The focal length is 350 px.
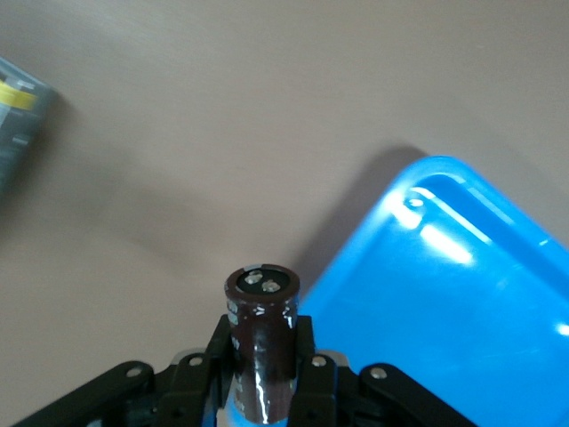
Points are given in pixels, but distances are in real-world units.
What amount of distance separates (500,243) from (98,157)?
1.015 feet

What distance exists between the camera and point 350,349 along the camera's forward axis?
284 millimetres

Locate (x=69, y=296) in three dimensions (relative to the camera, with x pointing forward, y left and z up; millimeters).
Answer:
(252, 161, -59)

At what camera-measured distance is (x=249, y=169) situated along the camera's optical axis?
24.7 centimetres

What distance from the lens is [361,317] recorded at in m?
0.28

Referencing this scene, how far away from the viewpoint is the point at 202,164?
243mm

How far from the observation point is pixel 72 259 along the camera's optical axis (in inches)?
9.71

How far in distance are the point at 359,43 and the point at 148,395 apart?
23.8 cm

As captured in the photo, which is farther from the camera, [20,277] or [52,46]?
[20,277]

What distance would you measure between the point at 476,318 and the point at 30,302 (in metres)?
0.35

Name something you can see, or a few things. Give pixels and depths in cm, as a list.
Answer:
- electrolytic capacitor (262,342): 13.1 cm
- tray (462,294): 28.5 cm

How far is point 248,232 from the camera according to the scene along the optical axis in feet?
0.84

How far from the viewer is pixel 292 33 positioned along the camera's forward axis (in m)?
0.23

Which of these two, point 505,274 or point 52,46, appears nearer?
point 52,46

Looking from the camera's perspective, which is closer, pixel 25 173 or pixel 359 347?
pixel 25 173

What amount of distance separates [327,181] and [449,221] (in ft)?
0.34

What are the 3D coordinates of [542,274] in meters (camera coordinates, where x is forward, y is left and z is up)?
(0.281, -0.210, -0.047)

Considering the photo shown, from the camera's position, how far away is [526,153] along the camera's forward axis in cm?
27.0
